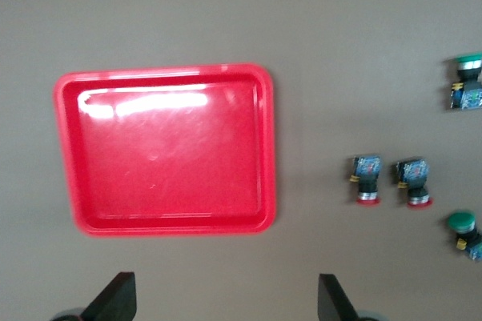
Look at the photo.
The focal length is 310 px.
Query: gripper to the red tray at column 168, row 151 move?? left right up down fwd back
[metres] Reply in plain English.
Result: 0.118 metres to the left, 0.069 metres up and 0.352 metres forward from the fingertips.
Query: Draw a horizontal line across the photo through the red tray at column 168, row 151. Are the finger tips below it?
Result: Yes.
